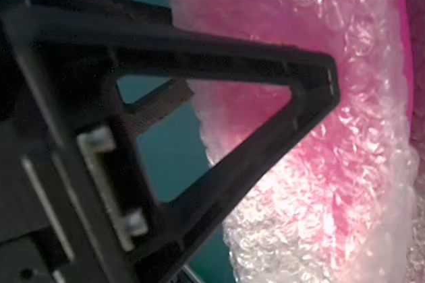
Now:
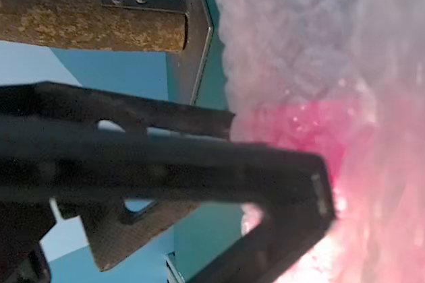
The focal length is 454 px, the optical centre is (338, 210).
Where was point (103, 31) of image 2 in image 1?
out of view
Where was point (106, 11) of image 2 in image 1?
out of view
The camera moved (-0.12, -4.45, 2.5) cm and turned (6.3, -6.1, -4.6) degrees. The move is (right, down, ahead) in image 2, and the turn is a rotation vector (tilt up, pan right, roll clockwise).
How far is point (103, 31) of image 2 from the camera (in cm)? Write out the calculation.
Match in image 1: out of view, so can't triangulate
Depth by eye ≈ 44.0 cm
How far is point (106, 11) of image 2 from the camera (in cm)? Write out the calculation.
Match in image 1: out of view, so can't triangulate
Depth by eye ≈ 43.9 cm
